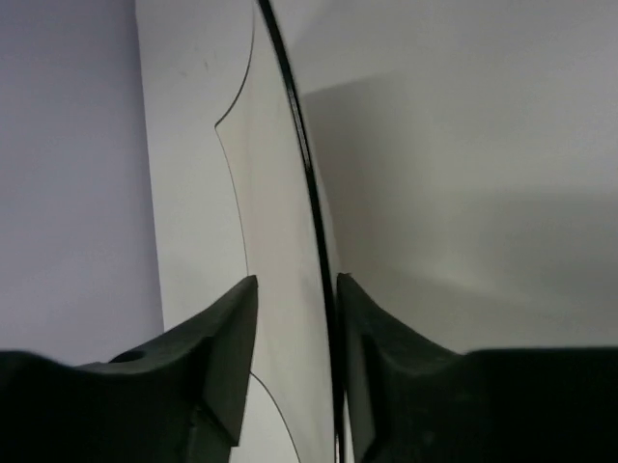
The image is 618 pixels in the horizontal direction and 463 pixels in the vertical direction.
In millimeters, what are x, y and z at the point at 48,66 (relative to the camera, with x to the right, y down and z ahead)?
(-296, -191, 427)

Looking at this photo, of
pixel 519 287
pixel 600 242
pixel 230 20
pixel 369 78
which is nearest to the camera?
pixel 600 242

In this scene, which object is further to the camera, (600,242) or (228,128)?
(228,128)

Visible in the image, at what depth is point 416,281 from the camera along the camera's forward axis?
0.19 m

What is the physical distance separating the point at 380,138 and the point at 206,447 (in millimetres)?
169

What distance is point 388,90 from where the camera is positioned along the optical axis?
199mm

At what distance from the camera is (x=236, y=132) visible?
12.73 inches

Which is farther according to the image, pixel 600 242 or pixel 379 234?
pixel 379 234

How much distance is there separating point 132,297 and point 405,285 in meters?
0.43

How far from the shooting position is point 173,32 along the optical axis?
0.41m

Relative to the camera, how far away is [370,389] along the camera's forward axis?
70mm

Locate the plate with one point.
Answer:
(289, 289)

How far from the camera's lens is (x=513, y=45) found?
0.15 meters

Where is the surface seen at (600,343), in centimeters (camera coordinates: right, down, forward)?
(10.3, 3.9, 13.5)

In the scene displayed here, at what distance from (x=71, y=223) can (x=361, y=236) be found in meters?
0.40

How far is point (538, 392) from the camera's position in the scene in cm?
3.1

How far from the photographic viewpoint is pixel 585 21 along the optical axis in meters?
0.13

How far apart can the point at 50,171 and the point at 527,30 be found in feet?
1.60
